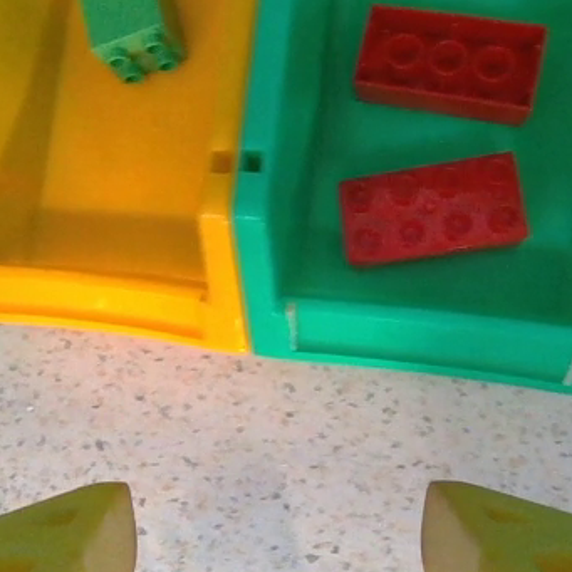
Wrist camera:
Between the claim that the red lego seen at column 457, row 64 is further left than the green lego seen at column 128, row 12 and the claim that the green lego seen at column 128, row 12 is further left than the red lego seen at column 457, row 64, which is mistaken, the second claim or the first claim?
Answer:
the first claim
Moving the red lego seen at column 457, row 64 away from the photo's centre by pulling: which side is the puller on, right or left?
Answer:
right
